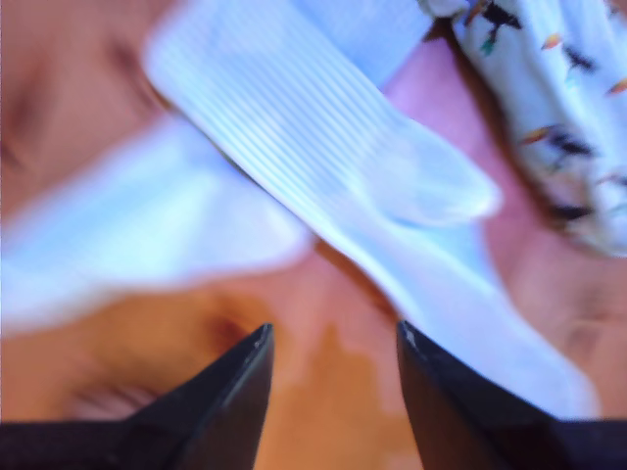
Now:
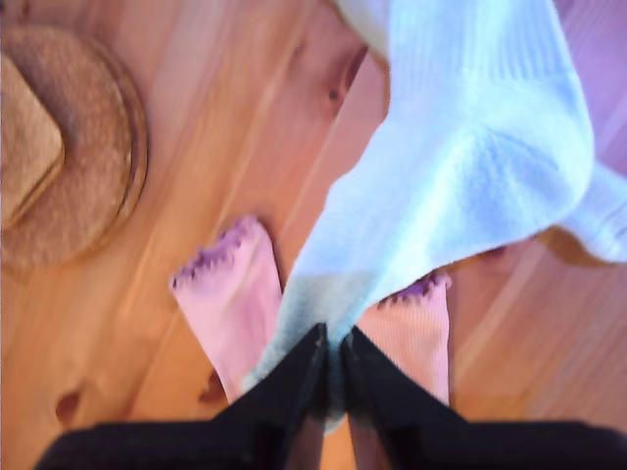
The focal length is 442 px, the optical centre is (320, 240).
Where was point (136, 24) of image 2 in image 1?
out of view
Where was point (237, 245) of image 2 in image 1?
out of view
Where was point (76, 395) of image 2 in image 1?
out of view
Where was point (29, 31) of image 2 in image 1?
out of view
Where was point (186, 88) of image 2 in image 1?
out of view
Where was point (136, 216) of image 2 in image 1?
out of view
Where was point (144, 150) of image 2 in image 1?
out of view
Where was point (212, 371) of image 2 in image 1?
out of view
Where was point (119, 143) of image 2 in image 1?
out of view
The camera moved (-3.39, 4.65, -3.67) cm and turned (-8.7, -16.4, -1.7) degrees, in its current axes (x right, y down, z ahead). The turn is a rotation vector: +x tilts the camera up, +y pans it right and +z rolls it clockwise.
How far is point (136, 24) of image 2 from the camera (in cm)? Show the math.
Match in image 1: out of view, so can't triangulate
Depth ≈ 32.7 cm
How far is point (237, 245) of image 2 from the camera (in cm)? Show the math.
Match in image 1: out of view, so can't triangulate
Depth ≈ 28.3 cm
